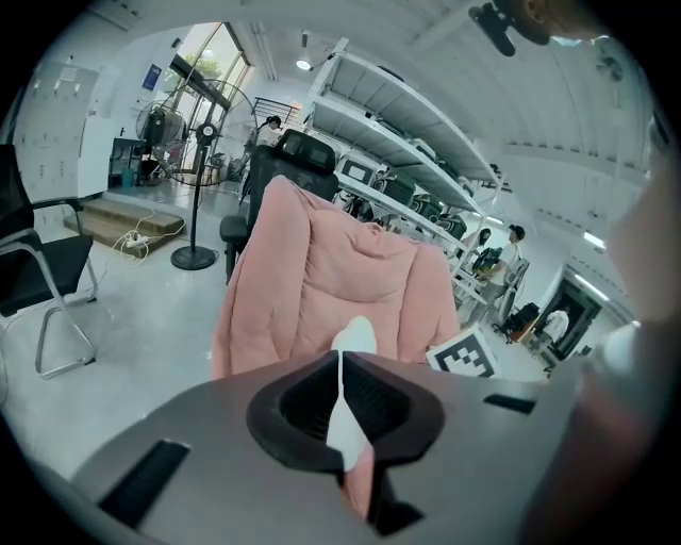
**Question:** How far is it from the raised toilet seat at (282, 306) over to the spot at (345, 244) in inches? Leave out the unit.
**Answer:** Not in the image.

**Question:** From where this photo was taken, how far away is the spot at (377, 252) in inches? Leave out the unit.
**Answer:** 17.5

